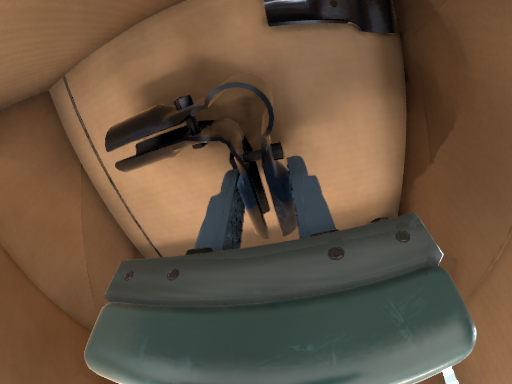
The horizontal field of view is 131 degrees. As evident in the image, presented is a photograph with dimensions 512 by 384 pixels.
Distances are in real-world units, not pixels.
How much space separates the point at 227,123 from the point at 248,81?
0.116 feet

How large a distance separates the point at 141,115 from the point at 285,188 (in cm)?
9.1

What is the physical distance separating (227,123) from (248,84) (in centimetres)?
3.9

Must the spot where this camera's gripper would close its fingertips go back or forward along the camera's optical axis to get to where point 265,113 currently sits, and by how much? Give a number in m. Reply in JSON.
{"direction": "back", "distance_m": 0.029}

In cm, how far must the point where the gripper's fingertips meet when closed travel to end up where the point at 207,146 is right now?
6.0

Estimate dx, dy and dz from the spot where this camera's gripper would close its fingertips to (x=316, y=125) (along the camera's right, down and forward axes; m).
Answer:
(0.041, -0.041, 0.014)

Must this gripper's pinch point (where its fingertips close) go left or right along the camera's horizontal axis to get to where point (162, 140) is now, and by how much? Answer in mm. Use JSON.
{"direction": "left", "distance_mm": 68}

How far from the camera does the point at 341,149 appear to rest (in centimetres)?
17.6

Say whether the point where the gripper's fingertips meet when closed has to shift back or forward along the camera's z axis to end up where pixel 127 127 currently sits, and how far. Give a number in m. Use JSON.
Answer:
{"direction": "back", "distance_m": 0.046}

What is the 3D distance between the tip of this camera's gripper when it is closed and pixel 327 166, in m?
0.065

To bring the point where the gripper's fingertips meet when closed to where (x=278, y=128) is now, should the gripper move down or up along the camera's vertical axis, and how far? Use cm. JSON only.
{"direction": "up", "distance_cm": 3.8}

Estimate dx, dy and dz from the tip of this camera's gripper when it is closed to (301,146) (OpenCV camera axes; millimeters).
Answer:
(30, -25, 24)

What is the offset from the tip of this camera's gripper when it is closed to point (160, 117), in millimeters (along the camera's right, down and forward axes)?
(-56, -27, -49)

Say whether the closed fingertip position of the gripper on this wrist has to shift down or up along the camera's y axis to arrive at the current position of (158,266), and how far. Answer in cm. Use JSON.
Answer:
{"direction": "down", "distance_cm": 3.8}

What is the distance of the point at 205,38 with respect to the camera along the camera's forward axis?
5.16 inches

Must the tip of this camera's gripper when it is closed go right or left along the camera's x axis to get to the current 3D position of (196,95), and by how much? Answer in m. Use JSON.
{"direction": "left", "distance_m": 0.052}

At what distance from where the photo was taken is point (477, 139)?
0.255 feet

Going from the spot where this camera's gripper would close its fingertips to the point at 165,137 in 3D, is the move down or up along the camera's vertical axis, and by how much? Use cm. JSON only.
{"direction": "up", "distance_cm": 2.4}

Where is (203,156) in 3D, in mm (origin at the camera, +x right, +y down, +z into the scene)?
(-45, -30, 184)

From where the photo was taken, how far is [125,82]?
0.147 meters
